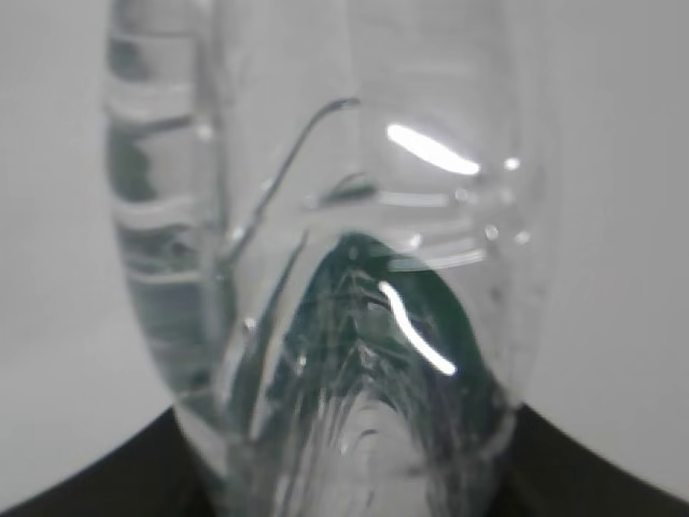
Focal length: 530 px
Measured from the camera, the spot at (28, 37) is 25.4 centimeters away.
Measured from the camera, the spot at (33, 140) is 26.3 centimeters away.
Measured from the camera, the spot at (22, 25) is 24.9 centimeters away.
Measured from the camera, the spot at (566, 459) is 7.0 centimeters away.
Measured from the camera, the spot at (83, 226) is 30.3 centimeters away.
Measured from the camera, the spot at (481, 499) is 7.5 centimeters away.
